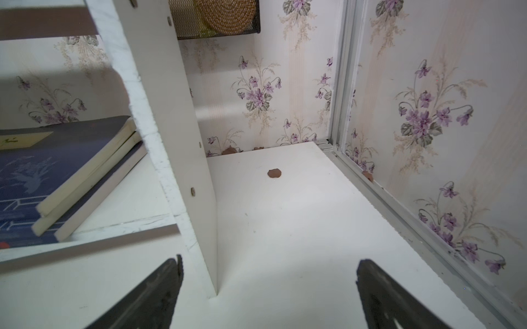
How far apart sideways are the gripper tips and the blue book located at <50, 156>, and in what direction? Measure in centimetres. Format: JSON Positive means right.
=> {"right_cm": -18.7}
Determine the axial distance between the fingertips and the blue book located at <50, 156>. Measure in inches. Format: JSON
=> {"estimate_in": 3.2}
